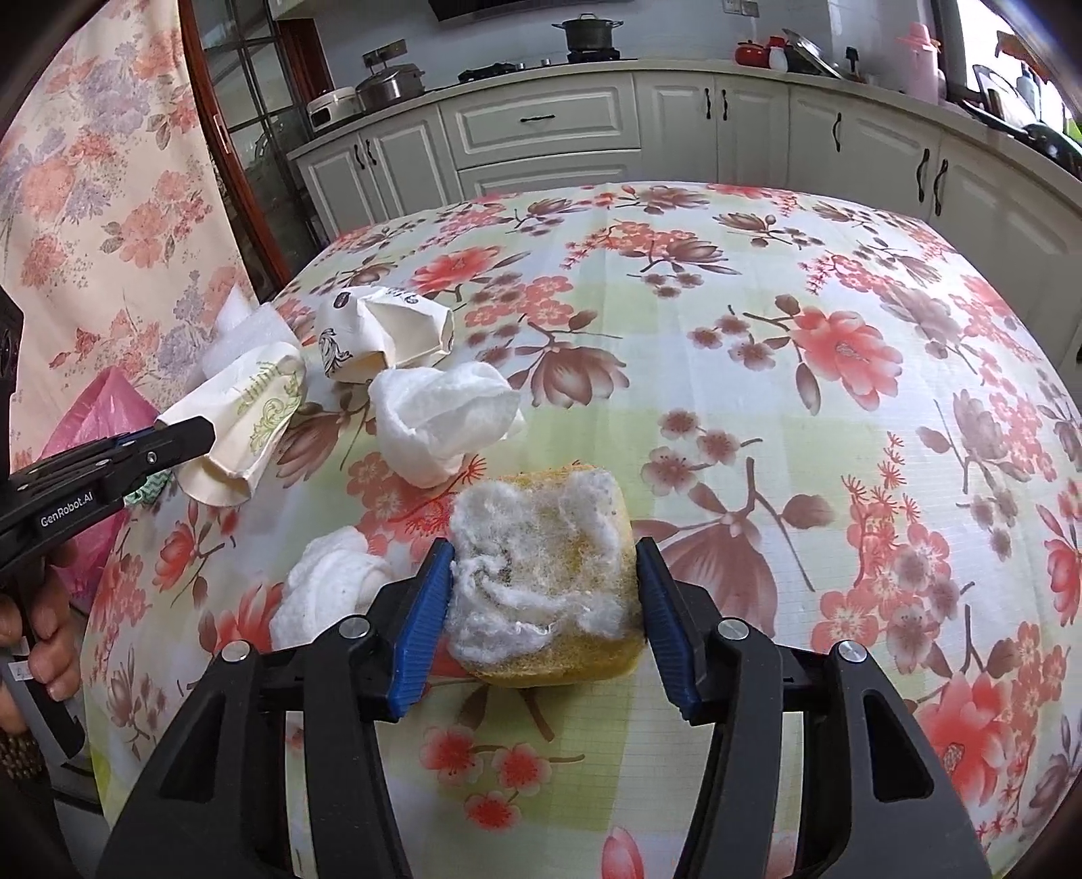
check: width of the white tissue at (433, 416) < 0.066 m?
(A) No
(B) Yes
(B) Yes
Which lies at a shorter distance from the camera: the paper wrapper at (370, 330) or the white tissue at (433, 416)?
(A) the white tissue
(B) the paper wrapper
(A) the white tissue
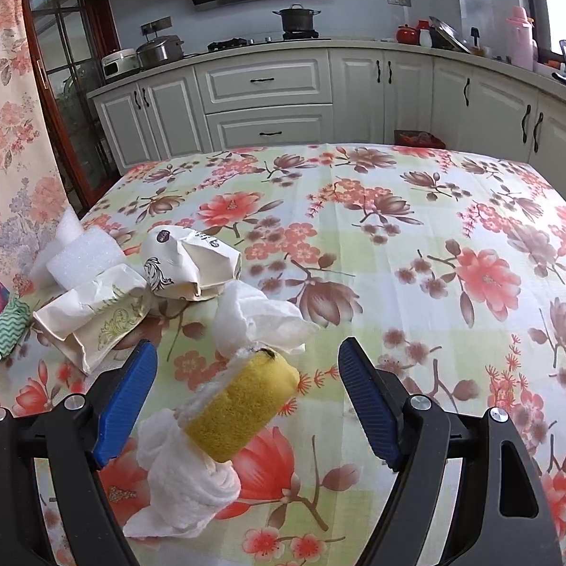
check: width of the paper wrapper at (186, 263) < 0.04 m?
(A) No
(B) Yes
(A) No
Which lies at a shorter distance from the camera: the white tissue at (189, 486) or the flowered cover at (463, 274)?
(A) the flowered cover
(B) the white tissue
(B) the white tissue
